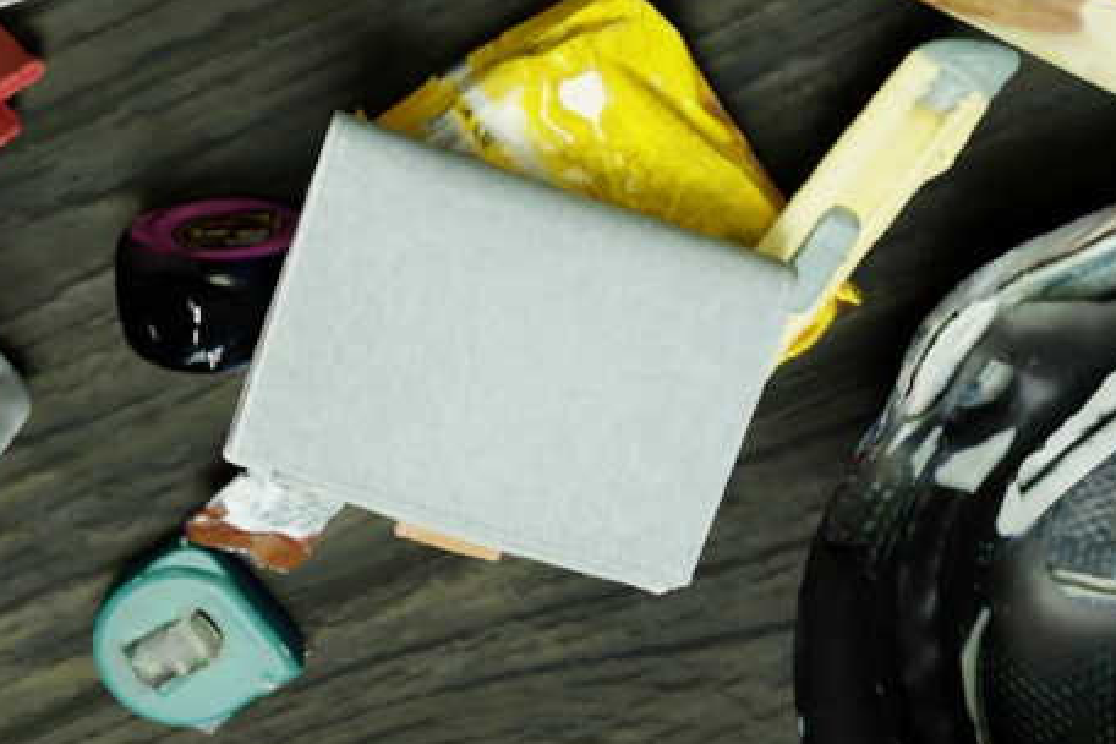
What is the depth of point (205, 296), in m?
0.603
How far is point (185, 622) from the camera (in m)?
0.663
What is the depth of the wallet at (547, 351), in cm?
59.9
